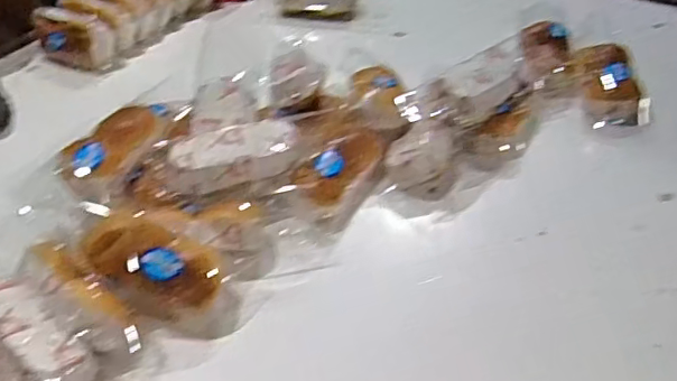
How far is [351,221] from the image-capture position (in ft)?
2.309

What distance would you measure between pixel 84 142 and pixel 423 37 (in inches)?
21.96

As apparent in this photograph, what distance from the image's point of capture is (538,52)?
35.02 inches

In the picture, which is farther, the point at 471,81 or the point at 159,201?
the point at 471,81

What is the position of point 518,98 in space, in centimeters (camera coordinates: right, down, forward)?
(23.4, -12.0, 81.8)

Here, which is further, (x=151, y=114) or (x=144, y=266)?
(x=151, y=114)

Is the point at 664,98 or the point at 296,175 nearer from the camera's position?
the point at 296,175

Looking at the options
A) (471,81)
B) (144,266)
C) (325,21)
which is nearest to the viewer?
(144,266)

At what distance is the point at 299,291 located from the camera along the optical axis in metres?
0.642

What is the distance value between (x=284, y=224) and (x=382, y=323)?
0.489ft

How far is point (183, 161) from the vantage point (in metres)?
0.660

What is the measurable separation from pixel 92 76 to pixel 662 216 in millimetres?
816

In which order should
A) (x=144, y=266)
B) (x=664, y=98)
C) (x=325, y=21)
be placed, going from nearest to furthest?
(x=144, y=266)
(x=664, y=98)
(x=325, y=21)

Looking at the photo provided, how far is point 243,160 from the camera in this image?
0.674 m

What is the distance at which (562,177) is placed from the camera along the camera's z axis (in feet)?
2.515

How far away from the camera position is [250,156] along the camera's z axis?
67.6 centimetres

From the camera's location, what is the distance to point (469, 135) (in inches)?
30.42

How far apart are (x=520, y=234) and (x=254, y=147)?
313 millimetres

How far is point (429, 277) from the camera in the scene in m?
0.653

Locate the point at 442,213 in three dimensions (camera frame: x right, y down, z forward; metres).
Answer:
(0.120, 0.026, 0.726)

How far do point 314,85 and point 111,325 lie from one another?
0.360 meters

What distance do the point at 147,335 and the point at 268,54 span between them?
1.463 feet

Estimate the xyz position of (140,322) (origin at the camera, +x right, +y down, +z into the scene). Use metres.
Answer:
(-0.185, 0.123, 0.589)
